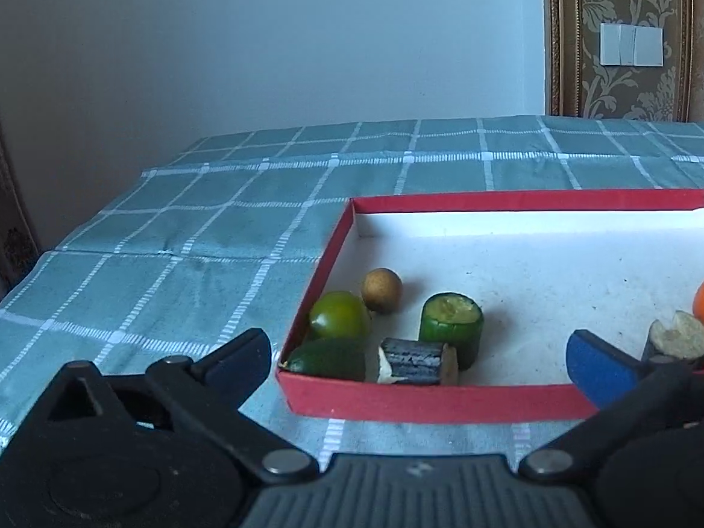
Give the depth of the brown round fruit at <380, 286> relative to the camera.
about 26.2 cm

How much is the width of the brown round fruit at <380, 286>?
about 2.4 cm

